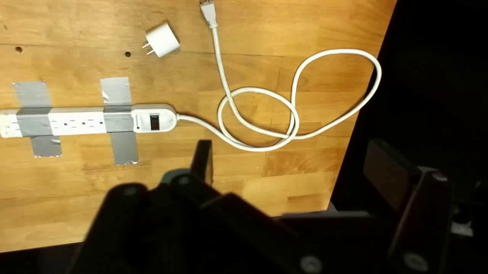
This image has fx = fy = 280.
(1) What's the minimum gripper opening that fits around the small white charger block?
Solution: 45mm
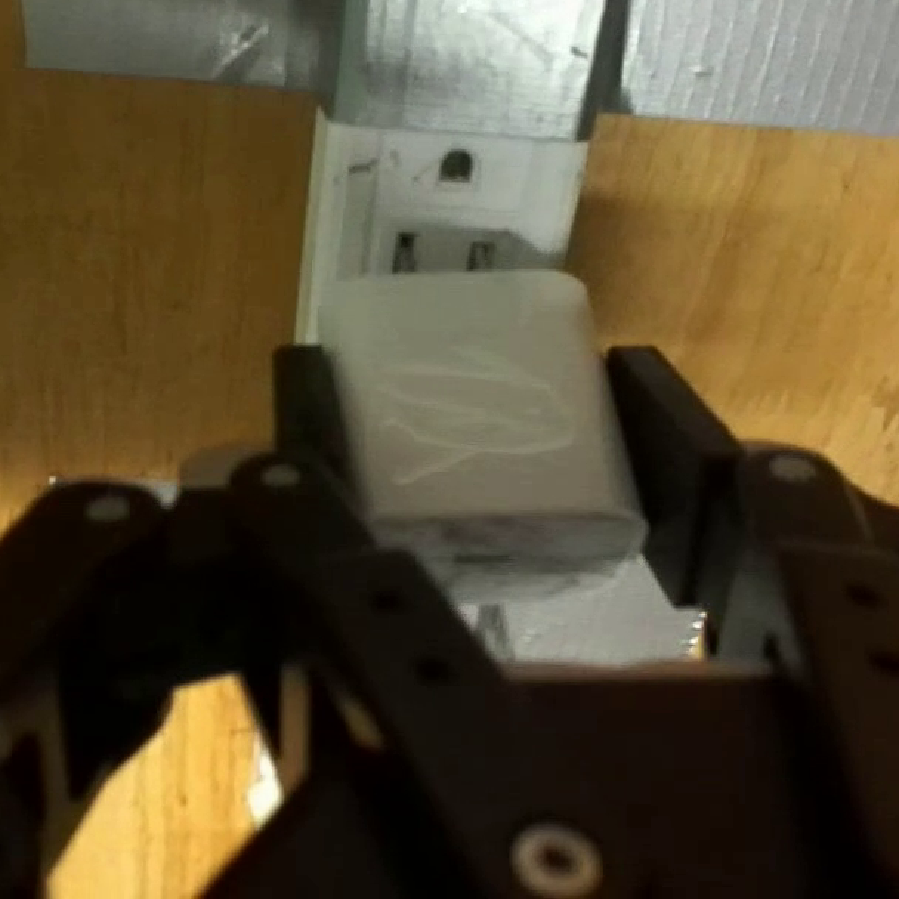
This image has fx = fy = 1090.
(2) What's the minimum gripper opening that fits around the white adapter?
Solution: 39mm
